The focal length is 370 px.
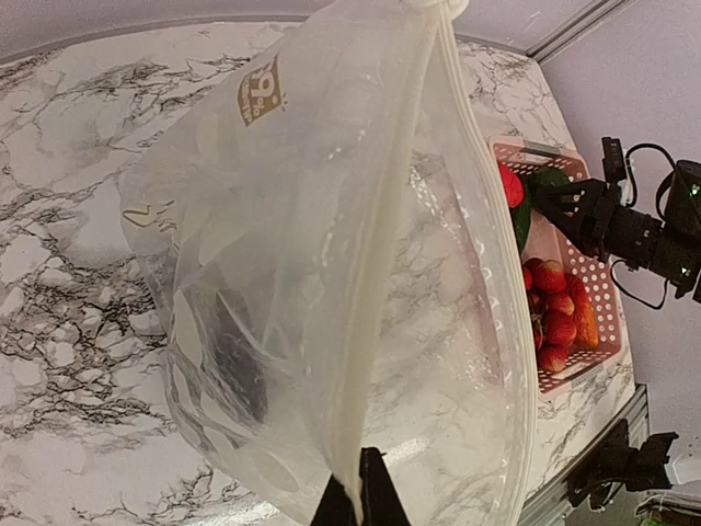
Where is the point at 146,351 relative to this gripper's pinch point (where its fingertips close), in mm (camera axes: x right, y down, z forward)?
(-183, 17, 186)

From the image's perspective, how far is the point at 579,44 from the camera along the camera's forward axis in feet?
1.784

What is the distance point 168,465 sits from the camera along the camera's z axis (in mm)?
265

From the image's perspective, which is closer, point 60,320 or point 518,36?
point 60,320

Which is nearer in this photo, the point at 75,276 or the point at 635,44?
the point at 75,276

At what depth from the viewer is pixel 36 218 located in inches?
9.90

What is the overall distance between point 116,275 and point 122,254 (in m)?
0.019

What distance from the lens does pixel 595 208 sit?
333 millimetres

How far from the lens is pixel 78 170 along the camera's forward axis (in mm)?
275

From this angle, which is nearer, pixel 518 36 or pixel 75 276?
pixel 75 276

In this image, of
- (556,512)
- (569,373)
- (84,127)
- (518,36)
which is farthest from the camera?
(518,36)

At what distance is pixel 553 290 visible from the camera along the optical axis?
15.66 inches

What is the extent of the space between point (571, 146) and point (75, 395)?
81.0cm

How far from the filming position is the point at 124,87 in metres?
0.302

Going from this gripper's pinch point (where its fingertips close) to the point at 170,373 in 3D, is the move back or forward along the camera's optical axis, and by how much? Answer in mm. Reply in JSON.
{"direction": "forward", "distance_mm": 185}

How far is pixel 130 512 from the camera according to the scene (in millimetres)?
240

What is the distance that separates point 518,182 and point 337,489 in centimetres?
42.0

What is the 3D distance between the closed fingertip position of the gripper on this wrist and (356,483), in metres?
0.022

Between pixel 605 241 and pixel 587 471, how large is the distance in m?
0.395

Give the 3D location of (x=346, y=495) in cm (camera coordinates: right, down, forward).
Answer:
(-0.2, 4.7, 6.8)

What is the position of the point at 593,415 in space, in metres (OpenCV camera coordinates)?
(0.390, 0.240, 0.494)

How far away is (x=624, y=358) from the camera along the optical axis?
21.92 inches

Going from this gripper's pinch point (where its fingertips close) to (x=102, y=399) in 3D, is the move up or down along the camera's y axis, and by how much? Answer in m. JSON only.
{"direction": "down", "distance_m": 0.058}

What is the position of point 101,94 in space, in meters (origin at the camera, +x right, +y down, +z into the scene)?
(-0.267, -0.183, 0.291)

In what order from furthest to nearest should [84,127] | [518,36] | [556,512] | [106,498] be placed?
[518,36] → [556,512] → [84,127] → [106,498]

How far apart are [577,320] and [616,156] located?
8.69 inches

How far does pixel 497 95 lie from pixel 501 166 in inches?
8.12
